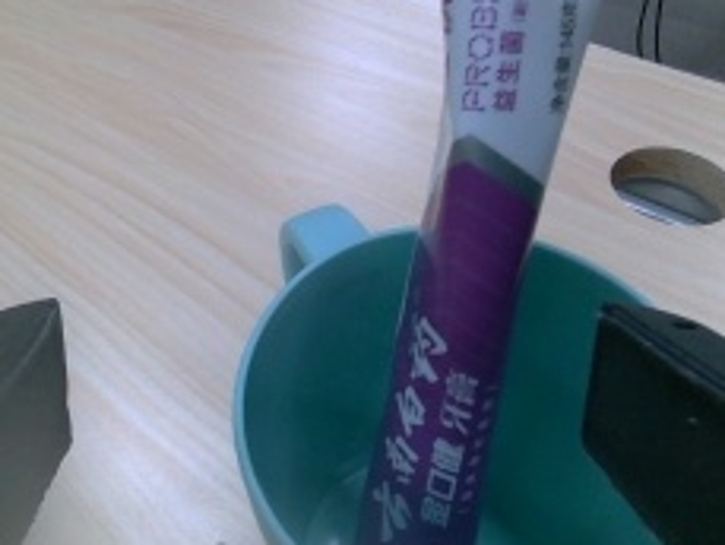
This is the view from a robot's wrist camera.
Estimate the depth separation of the mug at pixel 289,438 relative to the tube at pixel 473,343.
Options: 0.080 metres | 0.046 metres
0.046 metres
Estimate the depth separation of the point at 675,296 relative to the point at 343,318.
Options: 0.067 metres | 0.114 metres
0.114 metres
Estimate the depth separation of the point at 656,160 relative to the point at 539,131.
Options: 0.429 metres | 0.058 metres | 0.220 metres | 0.113 metres
0.220 metres
Estimate the depth separation of the point at 77,375 relative to the point at 514,505.
Options: 0.072 metres | 0.029 metres | 0.046 metres | 0.018 metres
0.046 metres
Let me know whether the point at 128,302 is farther from the camera than 0.61 metres.
Options: Yes | No
No
What's the straight distance from the point at 514,505 over to the tube at pixel 473,343?
Options: 0.140 metres | 0.095 metres | 0.206 metres
0.095 metres
